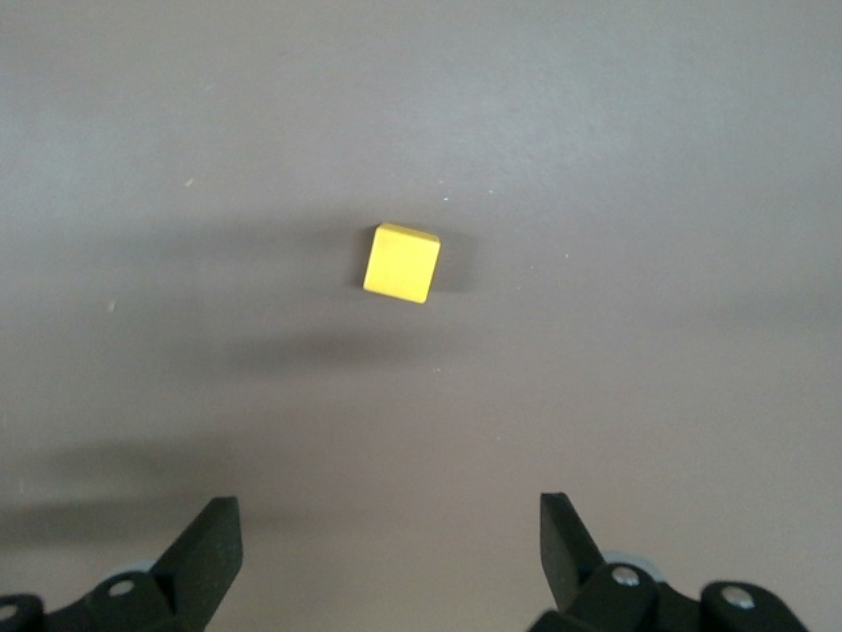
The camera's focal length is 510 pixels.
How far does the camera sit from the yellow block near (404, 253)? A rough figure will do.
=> Approximately 40 cm.
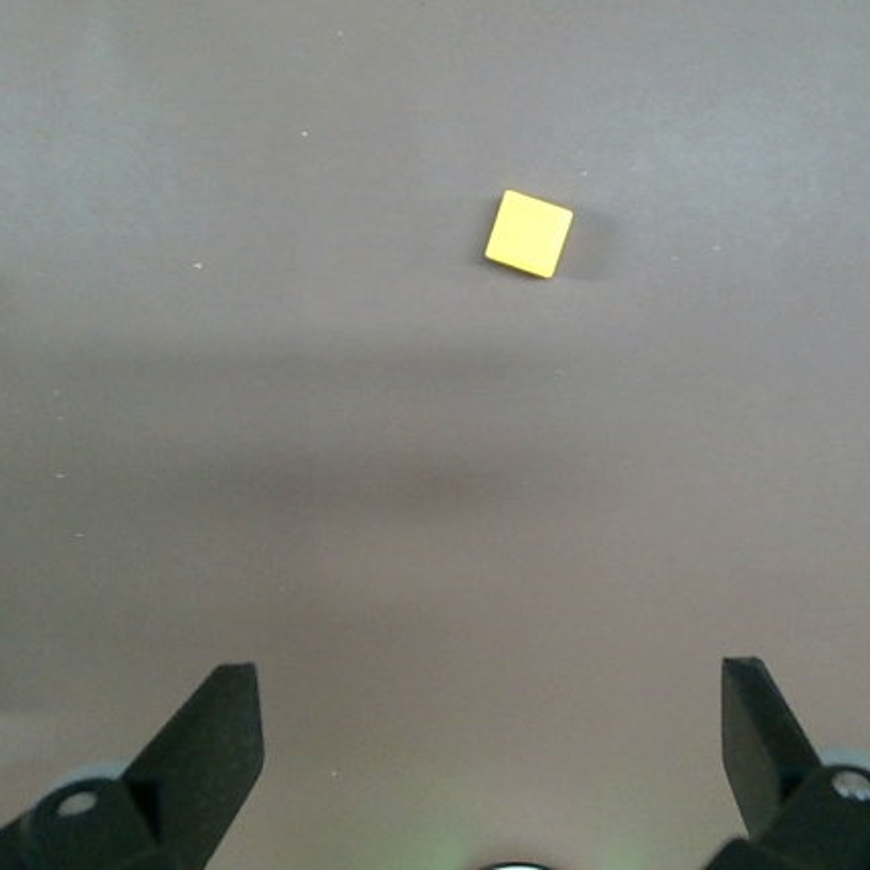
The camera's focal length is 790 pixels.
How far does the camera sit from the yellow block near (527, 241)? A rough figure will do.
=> Approximately 57 cm.
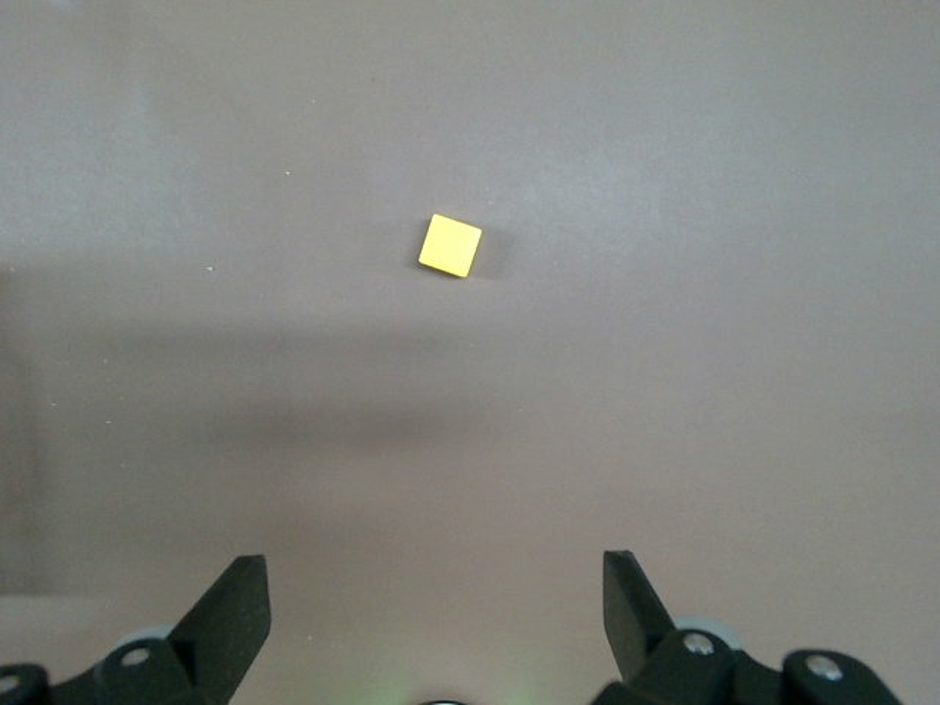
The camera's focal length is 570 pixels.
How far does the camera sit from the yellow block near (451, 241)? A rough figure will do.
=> Approximately 58 cm.
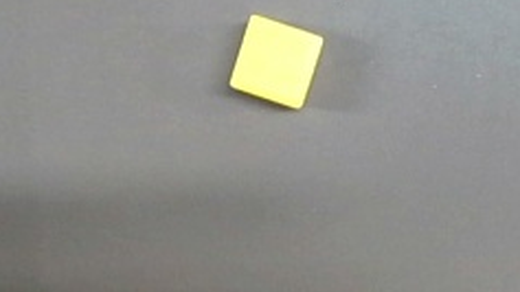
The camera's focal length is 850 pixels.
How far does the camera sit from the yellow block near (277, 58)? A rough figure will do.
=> Approximately 58 cm.
